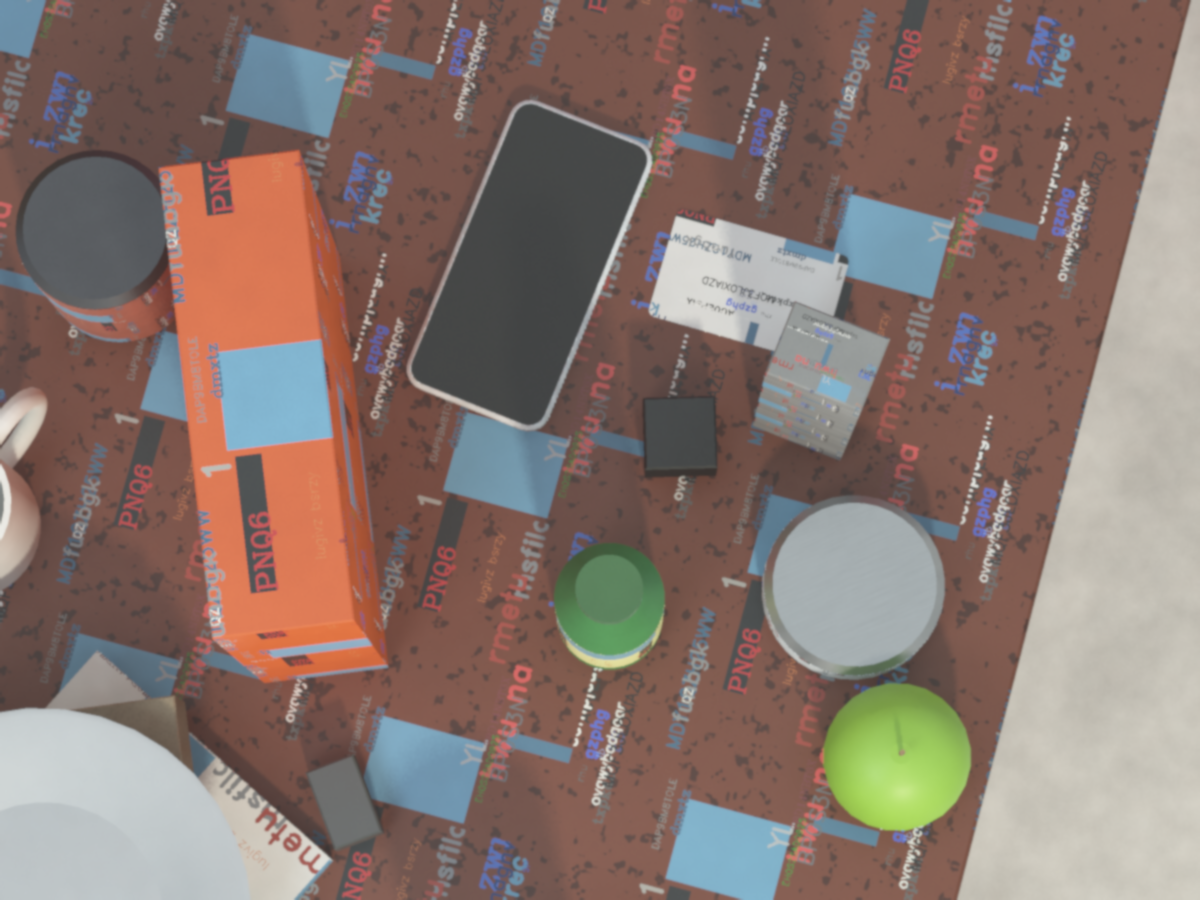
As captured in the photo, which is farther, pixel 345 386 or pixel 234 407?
pixel 345 386

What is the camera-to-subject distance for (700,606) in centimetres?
207.3

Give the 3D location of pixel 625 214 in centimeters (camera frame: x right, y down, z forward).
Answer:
(1.2, -11.3, 208.8)

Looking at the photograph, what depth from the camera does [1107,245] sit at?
209.3 centimetres

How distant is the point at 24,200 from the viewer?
1989 millimetres

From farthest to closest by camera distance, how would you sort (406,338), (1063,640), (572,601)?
(1063,640), (406,338), (572,601)

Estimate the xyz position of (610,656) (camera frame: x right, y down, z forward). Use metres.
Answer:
(0.005, 0.094, 1.985)

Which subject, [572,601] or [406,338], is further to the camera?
[406,338]

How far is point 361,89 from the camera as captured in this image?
210.4 centimetres

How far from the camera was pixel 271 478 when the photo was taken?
181.0 centimetres

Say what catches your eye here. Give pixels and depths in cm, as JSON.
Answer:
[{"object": "bottle", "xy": [609, 605], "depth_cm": 192.1}]

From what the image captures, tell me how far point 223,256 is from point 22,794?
1.028ft

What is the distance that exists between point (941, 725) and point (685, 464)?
0.565 feet

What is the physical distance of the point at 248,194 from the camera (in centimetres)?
182.5

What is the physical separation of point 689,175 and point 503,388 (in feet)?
0.452

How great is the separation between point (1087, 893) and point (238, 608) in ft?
3.656

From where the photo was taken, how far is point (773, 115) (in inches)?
82.75

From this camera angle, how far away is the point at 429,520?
207.9 centimetres
